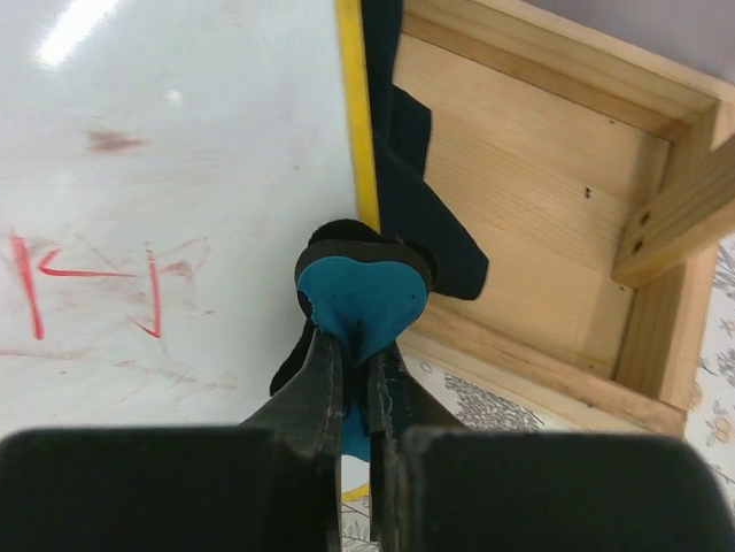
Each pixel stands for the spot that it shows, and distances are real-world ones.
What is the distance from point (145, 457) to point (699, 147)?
36.7 cm

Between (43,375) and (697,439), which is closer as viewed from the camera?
(43,375)

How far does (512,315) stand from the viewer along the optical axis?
289 mm

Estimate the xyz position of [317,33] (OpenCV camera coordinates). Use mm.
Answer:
(-13, -60, 124)

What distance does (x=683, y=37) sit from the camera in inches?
12.02

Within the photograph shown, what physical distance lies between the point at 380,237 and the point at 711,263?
0.224 meters

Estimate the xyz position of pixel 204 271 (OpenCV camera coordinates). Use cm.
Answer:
(-5.0, -0.1, 15.2)

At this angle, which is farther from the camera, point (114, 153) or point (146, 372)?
point (146, 372)

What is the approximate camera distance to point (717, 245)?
26.7 centimetres

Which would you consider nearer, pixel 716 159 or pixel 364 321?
pixel 364 321

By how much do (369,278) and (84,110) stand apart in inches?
3.22

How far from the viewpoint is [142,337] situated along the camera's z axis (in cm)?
15.9

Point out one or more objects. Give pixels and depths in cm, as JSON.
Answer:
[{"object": "teal eraser", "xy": [362, 288], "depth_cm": 11.9}]

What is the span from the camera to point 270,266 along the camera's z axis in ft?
0.509

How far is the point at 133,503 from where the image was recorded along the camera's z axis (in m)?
0.031

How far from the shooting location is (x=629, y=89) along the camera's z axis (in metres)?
0.334

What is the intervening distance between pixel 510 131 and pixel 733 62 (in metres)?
0.134

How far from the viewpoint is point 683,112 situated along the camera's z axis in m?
0.333
